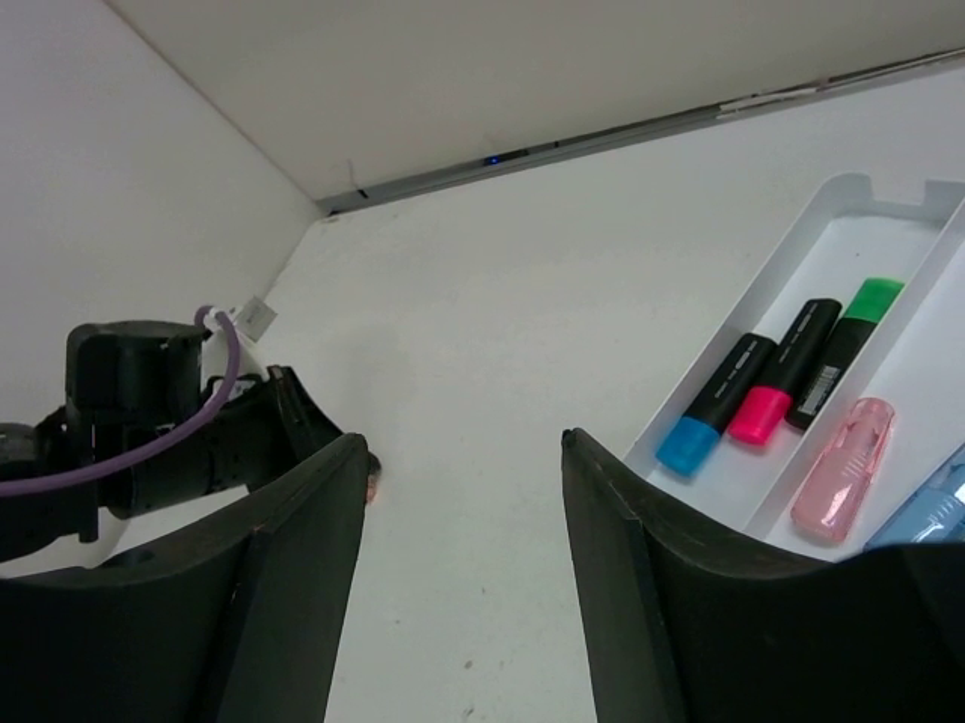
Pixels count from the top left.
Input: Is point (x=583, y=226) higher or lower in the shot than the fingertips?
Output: higher
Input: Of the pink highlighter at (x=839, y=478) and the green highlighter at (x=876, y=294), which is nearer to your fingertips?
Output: pink highlighter
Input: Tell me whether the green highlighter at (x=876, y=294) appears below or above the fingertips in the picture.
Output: above
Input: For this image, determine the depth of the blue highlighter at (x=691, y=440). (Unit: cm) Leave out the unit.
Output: 36.3
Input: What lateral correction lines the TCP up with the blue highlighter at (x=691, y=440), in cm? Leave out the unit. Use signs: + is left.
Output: -13.1
